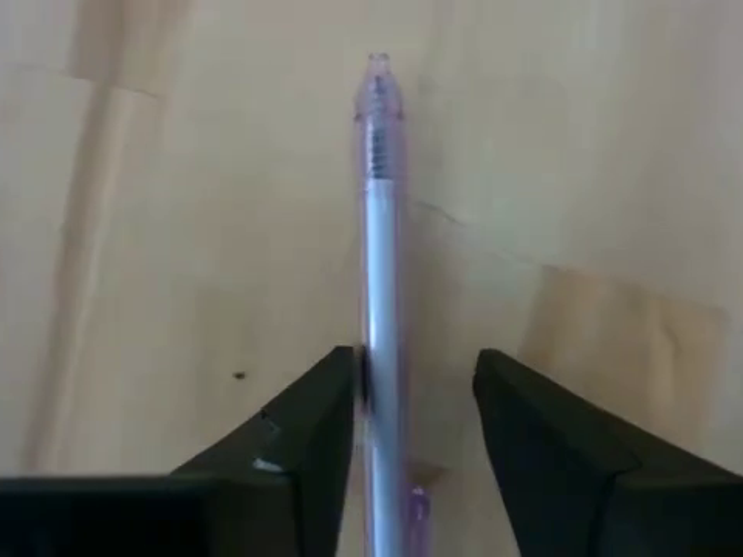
1. distance gripper fingertips→the purple pen near column 380, row 102? Answer in centimetres. Number only.
5.6
